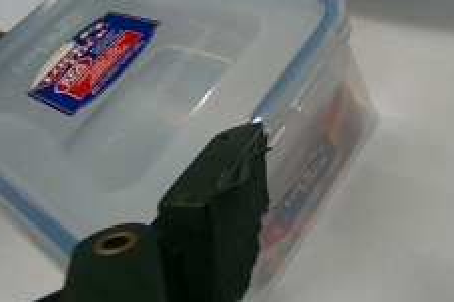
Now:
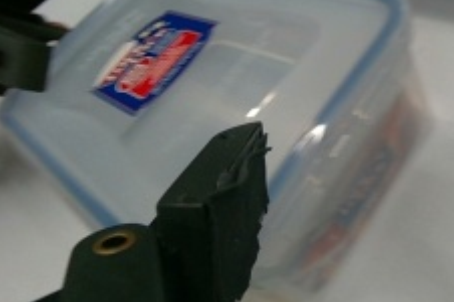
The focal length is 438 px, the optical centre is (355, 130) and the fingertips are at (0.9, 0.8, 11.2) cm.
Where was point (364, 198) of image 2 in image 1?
[308, 191]
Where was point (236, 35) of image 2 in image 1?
[176, 35]
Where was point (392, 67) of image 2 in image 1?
[329, 61]
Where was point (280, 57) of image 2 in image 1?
[218, 56]
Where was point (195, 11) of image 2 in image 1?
[137, 11]
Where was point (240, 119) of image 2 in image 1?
[179, 117]
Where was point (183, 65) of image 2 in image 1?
[123, 65]
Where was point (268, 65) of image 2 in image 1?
[206, 64]
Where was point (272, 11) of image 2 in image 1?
[212, 11]
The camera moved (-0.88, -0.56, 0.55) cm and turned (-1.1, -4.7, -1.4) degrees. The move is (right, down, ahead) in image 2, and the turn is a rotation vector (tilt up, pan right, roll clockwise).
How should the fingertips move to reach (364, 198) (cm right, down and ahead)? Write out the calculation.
In image 1: (308, 191)
Lens distortion: small
Corrected for the turn = (308, 191) rotated by (1.1, 4.7, 1.4) degrees = (343, 181)
Parallax in x = 343 - 364 = -21 px
Pixels from centre = 343 - 355 = -12 px
Depth = (focal length * move right - pixels from centre * move ahead) / parallax = (438 * (-0.88) - (-12) * 0.55) / (-21) = (-385.44 - (-6.6)) / (-21) = -378.84 / (-21) = 18.0 cm
Right of the camera = (x - centre x) * depth / focal length = (364 - 355) * 18.0 / 438 = 0.4 cm
Down from the camera = (y - centre y) * depth / focal length = (198 - 130) * 18.0 / 438 = 2.8 cm
Offset = (right, down, depth) - fingertips = (0.4, 2.8, 18.0) - (0.9, 0.8, 11.2) = (-0.5, 2.0, 6.8) cm
Would the fingertips close on that exact spot? no
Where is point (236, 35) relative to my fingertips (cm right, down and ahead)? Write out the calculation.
In image 1: (176, 35)
Lens distortion: small
Corrected for the turn = (176, 35) rotated by (1.1, 4.7, 1.4) degrees = (218, 25)
Parallax in x = 218 - 236 = -18 px
Pixels from centre = 218 - 355 = -137 px
Depth = (focal length * move right - pixels from centre * move ahead) / parallax = (438 * (-0.88) - (-137) * 0.55) / (-18) = (-385.44 - (-75.35)) / (-18) = -310.09 / (-18) = 17.2 cm
Right of the camera = (x - centre x) * depth / focal length = (236 - 355) * 17.2 / 438 = -4.7 cm
Down from the camera = (y - centre y) * depth / focal length = (35 - 130) * 17.2 / 438 = -3.7 cm
Offset = (right, down, depth) - fingertips = (-4.7, -3.7, 17.2) - (0.9, 0.8, 11.2) = (-5.6, -4.5, 6.0) cm
Would the fingertips close on that exact spot? no
